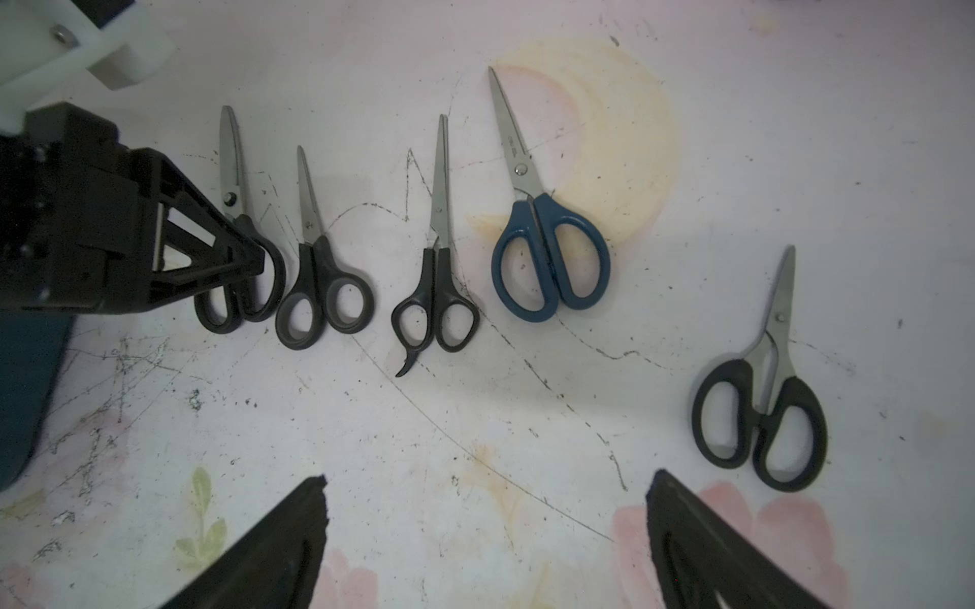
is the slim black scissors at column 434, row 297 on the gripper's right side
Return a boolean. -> False
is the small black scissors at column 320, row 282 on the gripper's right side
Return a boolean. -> False
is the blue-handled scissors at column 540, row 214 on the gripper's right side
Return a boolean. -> True
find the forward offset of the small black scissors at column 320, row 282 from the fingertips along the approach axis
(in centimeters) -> The small black scissors at column 320, row 282 is 14.1 centimeters ahead.
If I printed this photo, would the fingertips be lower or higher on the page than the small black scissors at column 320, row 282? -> In the photo, the fingertips appear lower than the small black scissors at column 320, row 282.
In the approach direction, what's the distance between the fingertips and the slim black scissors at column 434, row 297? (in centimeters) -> It's 12.8 centimeters.
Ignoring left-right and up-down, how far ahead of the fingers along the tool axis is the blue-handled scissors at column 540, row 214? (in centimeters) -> Looks like 14.2 centimeters.
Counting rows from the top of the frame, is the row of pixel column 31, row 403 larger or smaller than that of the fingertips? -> The row number is smaller for pixel column 31, row 403.
